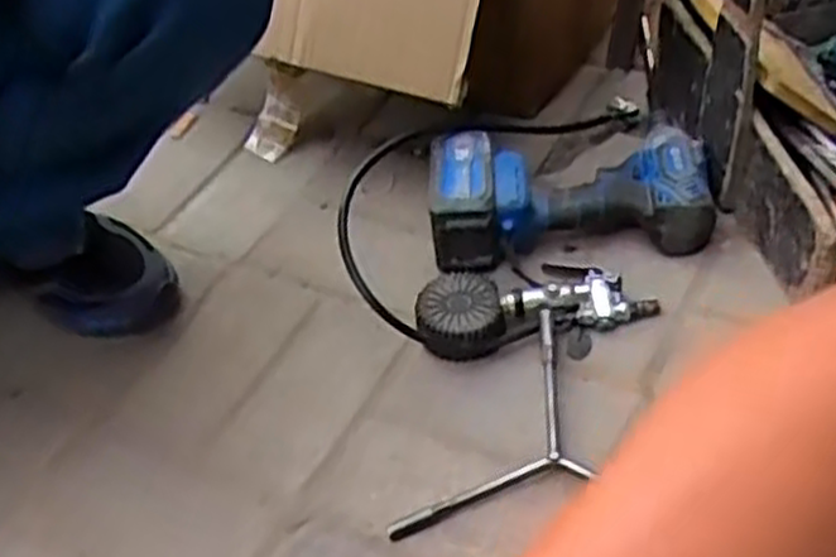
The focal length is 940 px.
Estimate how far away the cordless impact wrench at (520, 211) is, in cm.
83.9
